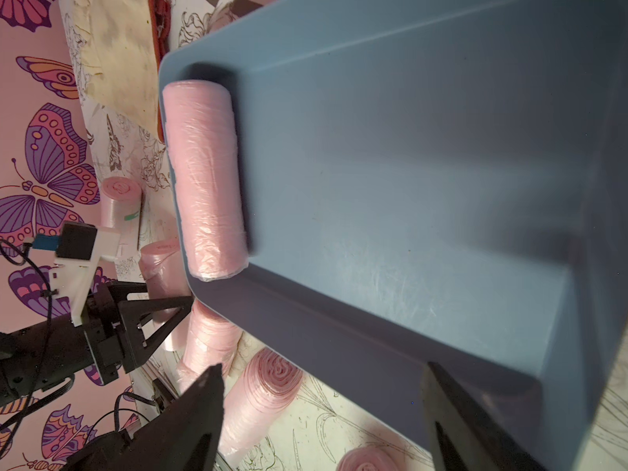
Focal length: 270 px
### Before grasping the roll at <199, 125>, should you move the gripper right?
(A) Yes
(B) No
B

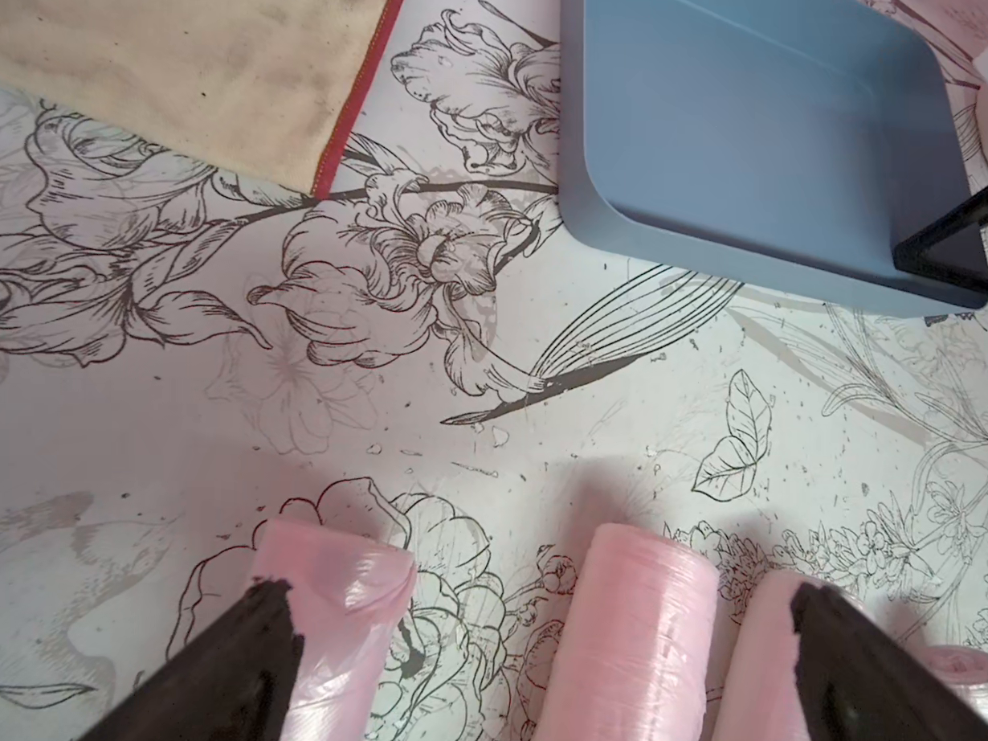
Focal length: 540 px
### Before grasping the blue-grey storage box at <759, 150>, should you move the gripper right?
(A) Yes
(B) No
A

